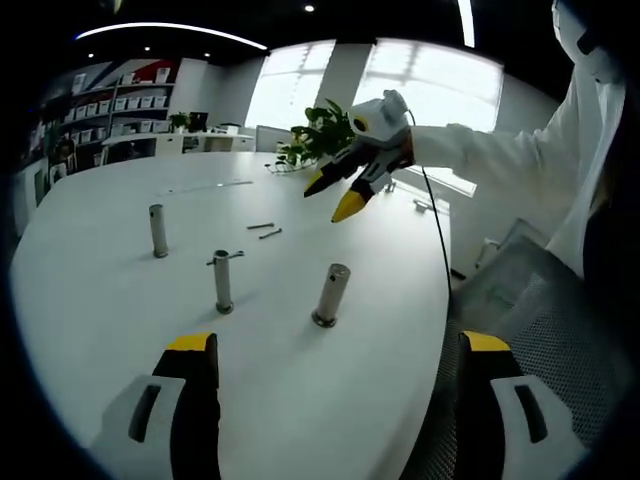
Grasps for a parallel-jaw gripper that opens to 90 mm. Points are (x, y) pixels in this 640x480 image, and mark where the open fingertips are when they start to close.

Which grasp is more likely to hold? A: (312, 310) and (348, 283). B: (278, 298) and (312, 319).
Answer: A

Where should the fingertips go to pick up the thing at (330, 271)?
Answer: [[310, 293], [351, 297]]

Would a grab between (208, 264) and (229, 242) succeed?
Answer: No

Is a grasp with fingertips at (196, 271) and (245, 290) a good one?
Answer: Yes

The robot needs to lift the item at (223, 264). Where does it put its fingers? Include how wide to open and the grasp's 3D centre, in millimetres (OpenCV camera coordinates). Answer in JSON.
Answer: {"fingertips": [[207, 298], [232, 267]], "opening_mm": 48, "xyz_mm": [-100, 33, 167]}

